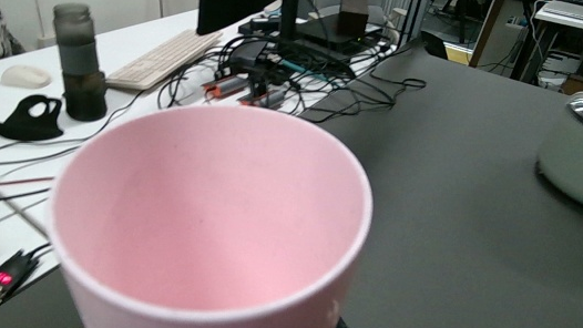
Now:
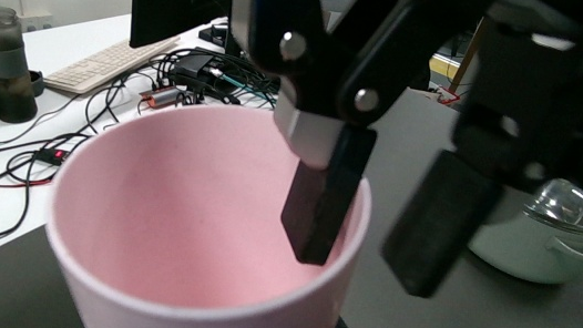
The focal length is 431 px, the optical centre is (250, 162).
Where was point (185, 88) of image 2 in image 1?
[246, 75]
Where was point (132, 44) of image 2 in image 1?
[199, 32]
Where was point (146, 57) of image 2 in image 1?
[200, 50]
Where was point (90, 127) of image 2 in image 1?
hidden
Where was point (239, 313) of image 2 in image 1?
moved
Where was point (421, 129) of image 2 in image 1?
[482, 97]
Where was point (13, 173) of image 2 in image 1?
hidden
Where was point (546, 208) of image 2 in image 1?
out of view
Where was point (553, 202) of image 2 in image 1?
out of view
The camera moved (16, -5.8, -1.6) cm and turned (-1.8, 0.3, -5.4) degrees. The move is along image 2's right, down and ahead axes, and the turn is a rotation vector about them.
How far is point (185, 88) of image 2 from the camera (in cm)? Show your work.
Match in image 1: (246, 75)
Lens distortion: small
With the camera's turn undone = (246, 75) rotated by (1.8, -0.3, 5.4) degrees = (253, 61)
Shift in x = 253 - 185 = 68 px
Pixels from centre = 253 - 250 = 3 px
Depth = (focal length × move right - pixels from centre × move ahead) / shift = (431 × 16 - 3 × (-1.6)) / 68 = (6896 - (-4.8)) / 68 = 6900.8 / 68 = 101.5 cm
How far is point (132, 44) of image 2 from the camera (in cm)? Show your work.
Match in image 1: (199, 32)
Lens distortion: small
With the camera's turn undone = (199, 32) rotated by (1.8, -0.3, 5.4) degrees = (209, 13)
Shift in x = 209 - 132 = 77 px
Pixels from centre = 209 - 250 = -41 px
Depth = (focal length × move right - pixels from centre × move ahead) / shift = (431 × 16 - (-41) × (-1.6)) / 77 = (6896 - 65.6) / 77 = 6830.4 / 77 = 88.7 cm
